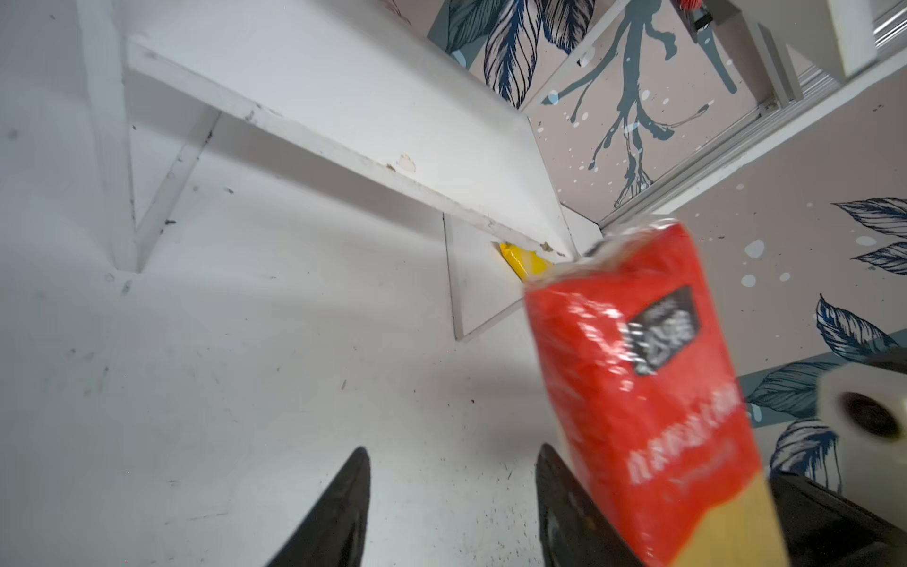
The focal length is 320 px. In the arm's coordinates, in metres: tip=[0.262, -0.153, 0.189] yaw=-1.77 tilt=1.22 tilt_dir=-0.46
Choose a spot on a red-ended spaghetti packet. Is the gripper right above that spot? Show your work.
Red-ended spaghetti packet: at (640, 382)
Where the gripper would land: (287, 511)
Offset right in the picture: about 0.060 m
Offset up in the picture: about 0.024 m
Picture right, in the arm's axes = (cos(yaw), sin(yaw)) = (cos(-1.77), sin(-1.77)) = (-0.198, -0.980)
Picture up, in the arm's axes = (-sin(yaw), cos(yaw)) = (0.980, -0.198)
Move = offset right * picture right + offset up * picture up = 0.060 * (-0.198, -0.980) + 0.024 * (0.980, -0.198) = (0.012, -0.064) m
Goal = tip + move = (0.262, -0.153) + (0.012, -0.064) = (0.274, -0.217) m
Length of the move = sqrt(0.012^2 + (-0.064)^2) = 0.065 m
Lined up (within 0.02 m)? 0.065 >= 0.02, so no
